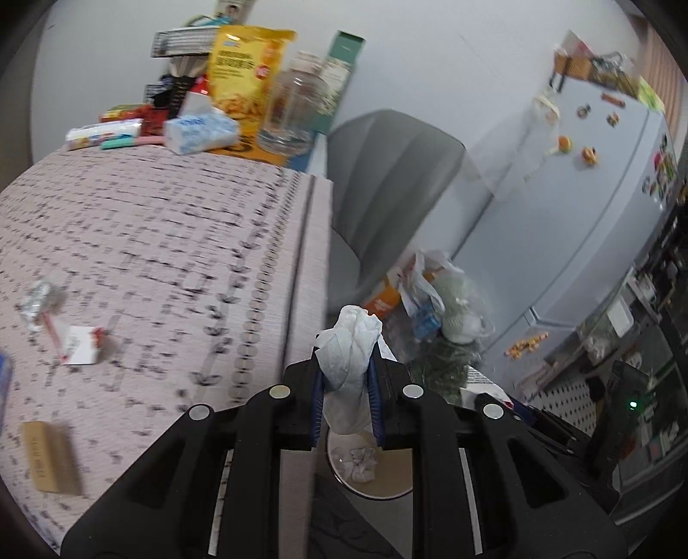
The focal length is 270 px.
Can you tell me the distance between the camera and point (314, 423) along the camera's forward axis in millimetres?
68

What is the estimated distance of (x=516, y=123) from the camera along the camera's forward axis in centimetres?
73.8

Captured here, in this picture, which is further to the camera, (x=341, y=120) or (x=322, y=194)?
(x=341, y=120)

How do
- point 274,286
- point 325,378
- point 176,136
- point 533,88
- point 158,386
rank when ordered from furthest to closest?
point 533,88, point 176,136, point 274,286, point 158,386, point 325,378

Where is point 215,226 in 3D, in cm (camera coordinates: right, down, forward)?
(-14.7, -5.6, 27.5)

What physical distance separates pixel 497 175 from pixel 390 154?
487 millimetres

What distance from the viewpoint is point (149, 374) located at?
0.459ft

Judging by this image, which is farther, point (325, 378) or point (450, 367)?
point (450, 367)

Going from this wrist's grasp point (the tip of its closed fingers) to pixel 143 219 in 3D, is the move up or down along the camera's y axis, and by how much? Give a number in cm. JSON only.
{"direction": "up", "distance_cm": 10.1}

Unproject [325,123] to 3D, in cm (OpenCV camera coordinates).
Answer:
(-5.8, -48.5, 74.4)

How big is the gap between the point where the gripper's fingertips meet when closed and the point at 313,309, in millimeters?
117

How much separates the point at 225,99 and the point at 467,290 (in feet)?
3.162

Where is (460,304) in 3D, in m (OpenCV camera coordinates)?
(0.414, 0.103, 0.873)

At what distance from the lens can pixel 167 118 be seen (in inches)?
21.19

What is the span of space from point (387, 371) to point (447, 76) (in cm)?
99.6

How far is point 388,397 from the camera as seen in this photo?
3.01 inches

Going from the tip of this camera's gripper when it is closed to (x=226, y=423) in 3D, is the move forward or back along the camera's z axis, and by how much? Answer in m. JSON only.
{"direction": "back", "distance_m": 0.065}

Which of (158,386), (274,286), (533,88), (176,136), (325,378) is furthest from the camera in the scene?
(533,88)

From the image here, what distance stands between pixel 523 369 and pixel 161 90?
184.7cm

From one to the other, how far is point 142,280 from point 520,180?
1.004 m

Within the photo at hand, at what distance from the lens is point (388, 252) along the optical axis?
66.6 centimetres

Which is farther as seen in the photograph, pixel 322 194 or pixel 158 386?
pixel 322 194

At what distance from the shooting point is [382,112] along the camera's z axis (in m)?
0.763

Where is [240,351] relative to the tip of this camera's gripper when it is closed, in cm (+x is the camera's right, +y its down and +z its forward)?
(-7.8, 2.3, 5.4)

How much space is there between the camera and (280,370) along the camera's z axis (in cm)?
18.6

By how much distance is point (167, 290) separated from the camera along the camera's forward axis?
19.5 centimetres

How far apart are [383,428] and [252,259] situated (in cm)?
22.8
